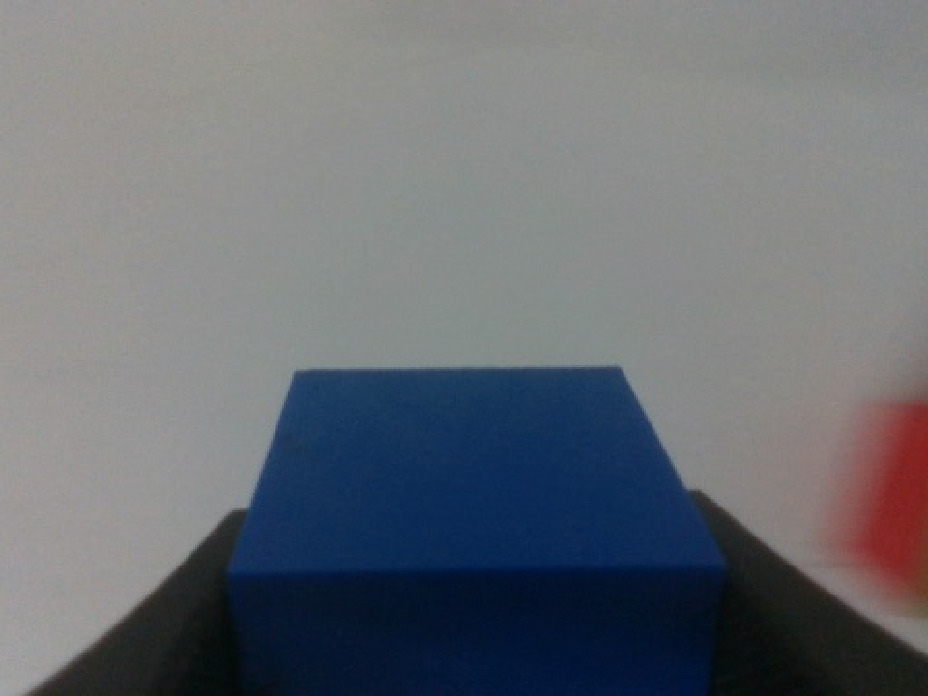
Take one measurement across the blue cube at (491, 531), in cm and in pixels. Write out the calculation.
Physical size ≈ 5.4 cm
Endpoints: (242, 531), (706, 531)
Size in the image = 706 − 242 = 464 px
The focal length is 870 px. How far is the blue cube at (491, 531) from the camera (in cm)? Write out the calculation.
Depth = focal length × physical size / size in the image = 870 × 5.4 / 464 = 10.1 cm
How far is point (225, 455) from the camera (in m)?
0.271
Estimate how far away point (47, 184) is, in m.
0.255
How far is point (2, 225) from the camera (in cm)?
25.6
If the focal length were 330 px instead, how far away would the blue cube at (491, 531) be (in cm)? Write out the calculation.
Depth = focal length × physical size / size in the image = 330 × 5.4 / 464 = 3.8 cm
